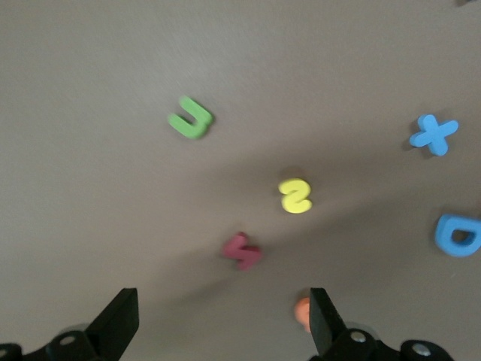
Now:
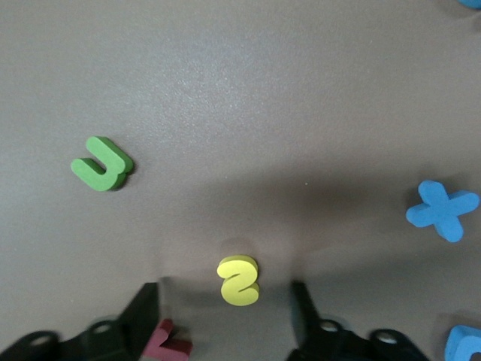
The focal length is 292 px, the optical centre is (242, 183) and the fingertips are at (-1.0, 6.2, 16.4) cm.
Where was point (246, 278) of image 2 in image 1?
[301, 193]
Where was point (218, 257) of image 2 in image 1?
[278, 181]
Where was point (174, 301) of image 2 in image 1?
[247, 217]
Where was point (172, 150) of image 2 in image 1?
[241, 104]
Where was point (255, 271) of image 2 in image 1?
[308, 187]
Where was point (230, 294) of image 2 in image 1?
[290, 205]
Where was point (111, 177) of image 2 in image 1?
[199, 127]
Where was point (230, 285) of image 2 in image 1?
[289, 199]
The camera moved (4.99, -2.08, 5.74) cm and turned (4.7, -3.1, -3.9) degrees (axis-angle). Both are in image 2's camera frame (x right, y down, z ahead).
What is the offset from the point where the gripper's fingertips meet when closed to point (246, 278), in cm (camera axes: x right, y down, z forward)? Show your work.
Same point in image 1: (301, 193)
Lens distortion: small
Corrected for the turn = (301, 193) rotated by (-4.7, 3.1, 3.9) degrees = (316, 222)
Disparity in x = 316 − 246 = 70 px
Pixels from centre = 316 − 242 = 74 px
Depth = (focal length × move right − pixels from centre × move ahead) / disparity = (292 × 4.99 − 74 × 5.74) / 70 = (1457.08 − 424.76) / 70 = 1032.32 / 70 = 14.7 cm
Right of the camera = (x − centre x) × depth / focal length = (246 − 242) × 14.7 / 292 = 0.2 cm
Down from the camera = (y − centre y) × depth / focal length = (278 − 183) × 14.7 / 292 = 4.8 cm
From the fingertips = (right, down, depth) − fingertips = (0.2, 4.8, 14.7) − (-1.0, 6.2, 16.4) = (1.2, -1.4, -1.7) cm
Between the fingers? maybe
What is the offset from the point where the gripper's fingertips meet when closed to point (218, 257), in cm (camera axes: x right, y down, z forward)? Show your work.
Same point in image 1: (278, 181)
Lens distortion: small
Corrected for the turn = (278, 181) rotated by (-4.7, 3.1, 3.9) degrees = (294, 208)
Disparity in x = 294 − 218 = 76 px
Pixels from centre = 294 − 242 = 52 px
Depth = (focal length × move right − pixels from centre × move ahead) / disparity = (292 × 4.99 − 52 × 5.74) / 76 = (1457.08 − 298.48) / 76 = 1158.6 / 76 = 15.2 cm
Right of the camera = (x − centre x) × depth / focal length = (218 − 242) × 15.2 / 292 = -1.2 cm
Down from the camera = (y − centre y) × depth / focal length = (257 − 183) × 15.2 / 292 = 3.9 cm
From the fingertips = (right, down, depth) − fingertips = (-1.2, 3.9, 15.2) − (-1.0, 6.2, 16.4) = (-0.2, -2.3, -1.2) cm
Between the fingers? no
